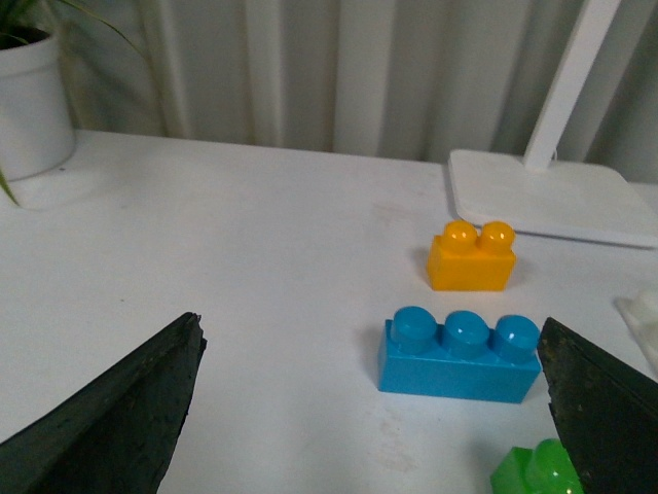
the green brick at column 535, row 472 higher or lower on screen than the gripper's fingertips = Lower.
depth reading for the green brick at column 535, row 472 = 0.188m.
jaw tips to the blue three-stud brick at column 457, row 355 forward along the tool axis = 0.107m.
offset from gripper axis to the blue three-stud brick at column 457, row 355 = Right: 0.069m / down: 0.113m.
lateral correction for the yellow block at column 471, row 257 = Right.
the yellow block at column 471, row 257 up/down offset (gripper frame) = Down: 0.106m.
